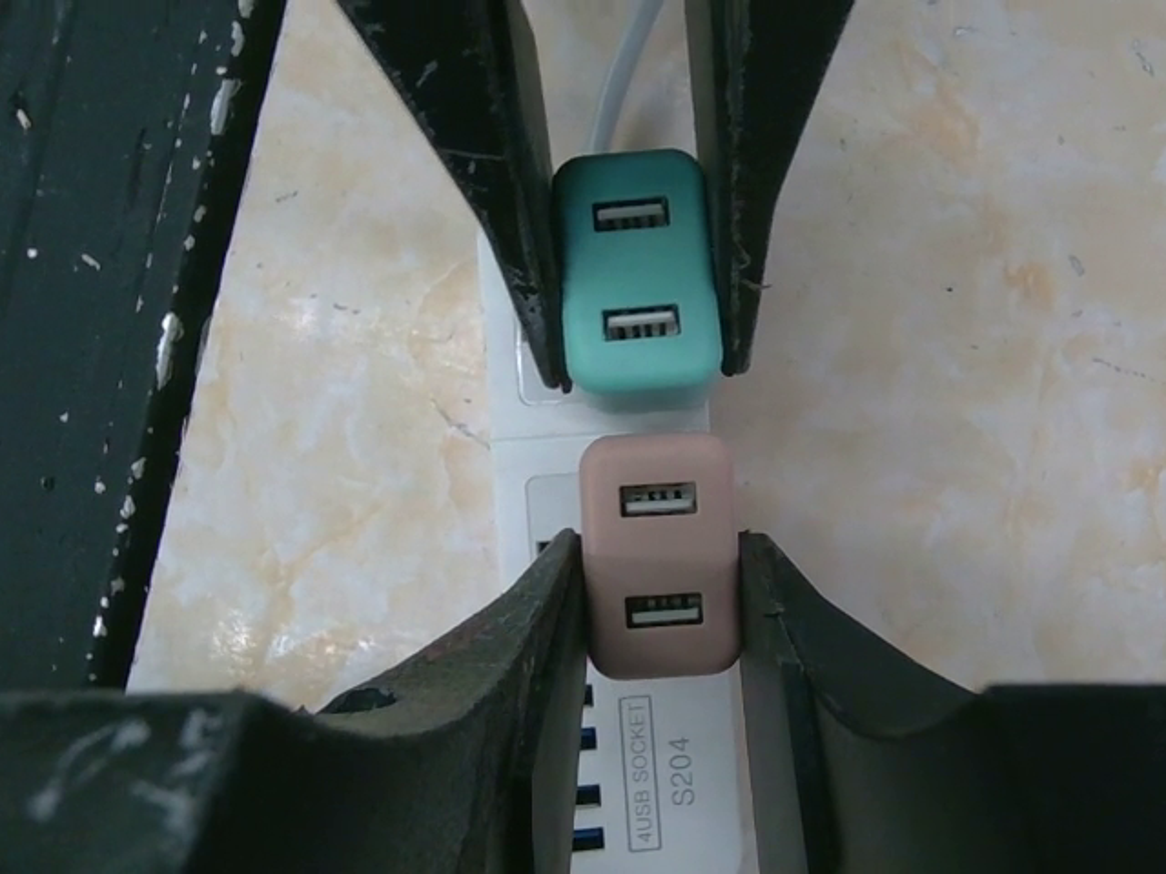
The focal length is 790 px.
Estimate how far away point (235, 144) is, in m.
0.200
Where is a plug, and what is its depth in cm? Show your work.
Pixel: (656, 477)
Edge pixels: (656, 434), (663, 676)
Size in the image = sqrt((663 - 656)^2 + (676 - 434)^2) = 242 px
Real size: about 3.9 cm
Depth = focal length * real size / size in the image = 790 * 3.9 / 242 = 12.7 cm
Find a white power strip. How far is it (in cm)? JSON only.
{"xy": [662, 800], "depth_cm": 17.1}
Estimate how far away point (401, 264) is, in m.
0.202
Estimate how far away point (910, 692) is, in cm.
7.5
